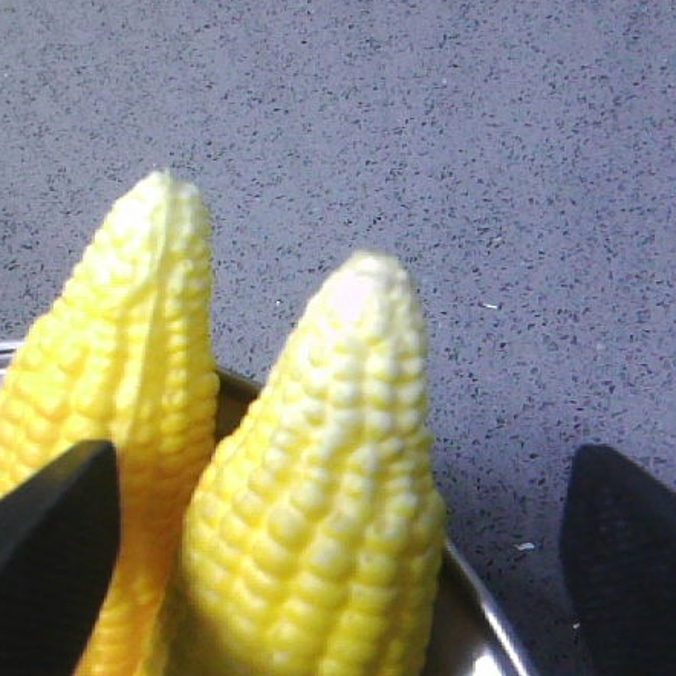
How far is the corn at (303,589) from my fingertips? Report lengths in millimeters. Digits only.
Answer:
21
